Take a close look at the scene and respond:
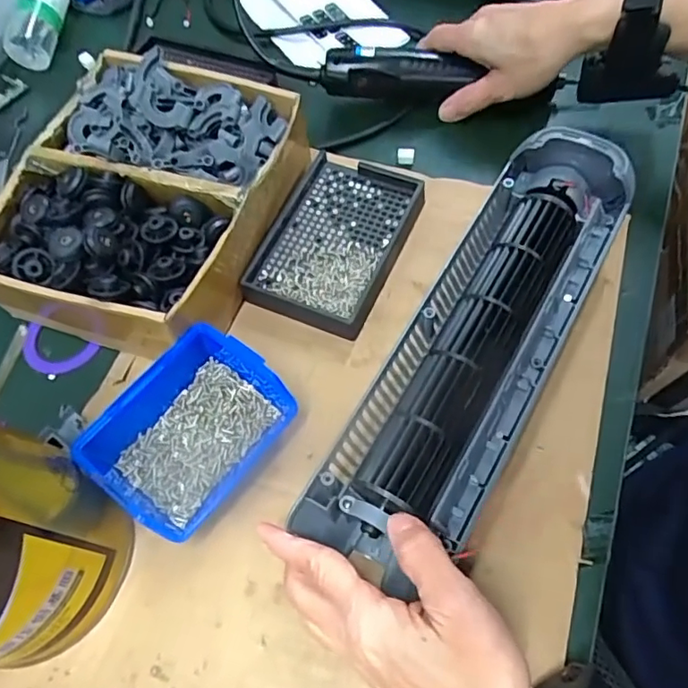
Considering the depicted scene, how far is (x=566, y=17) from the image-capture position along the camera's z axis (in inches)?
15.80

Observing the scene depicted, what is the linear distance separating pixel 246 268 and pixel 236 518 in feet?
0.573

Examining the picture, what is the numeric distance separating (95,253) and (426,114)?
303 millimetres

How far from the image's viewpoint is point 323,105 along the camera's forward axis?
53.3cm

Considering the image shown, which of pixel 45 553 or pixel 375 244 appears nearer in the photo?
pixel 45 553

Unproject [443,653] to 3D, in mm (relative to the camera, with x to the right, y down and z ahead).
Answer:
(42, 130, 228)

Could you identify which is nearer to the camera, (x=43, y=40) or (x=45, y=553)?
(x=45, y=553)

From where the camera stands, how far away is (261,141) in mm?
400

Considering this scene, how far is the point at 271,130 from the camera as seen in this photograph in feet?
1.329

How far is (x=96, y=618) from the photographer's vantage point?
317 millimetres

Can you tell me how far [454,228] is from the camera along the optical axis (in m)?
0.430

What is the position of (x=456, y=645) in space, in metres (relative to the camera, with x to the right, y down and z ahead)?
(0.048, 0.127, 0.229)

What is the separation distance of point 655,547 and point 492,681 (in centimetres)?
16.3

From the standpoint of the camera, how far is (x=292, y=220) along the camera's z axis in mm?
428

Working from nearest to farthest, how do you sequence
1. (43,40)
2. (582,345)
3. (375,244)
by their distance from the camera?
1. (582,345)
2. (375,244)
3. (43,40)

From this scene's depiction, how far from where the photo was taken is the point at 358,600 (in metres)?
0.251

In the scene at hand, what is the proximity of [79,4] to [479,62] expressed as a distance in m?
0.433

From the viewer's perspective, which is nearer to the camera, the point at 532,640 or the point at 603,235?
the point at 532,640

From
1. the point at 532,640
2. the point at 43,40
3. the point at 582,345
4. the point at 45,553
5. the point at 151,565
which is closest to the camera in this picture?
the point at 45,553

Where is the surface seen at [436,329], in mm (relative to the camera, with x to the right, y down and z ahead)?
(61, -9, 365)

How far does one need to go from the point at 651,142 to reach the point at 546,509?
32.8cm

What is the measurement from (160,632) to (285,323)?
0.209m

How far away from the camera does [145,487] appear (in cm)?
33.6
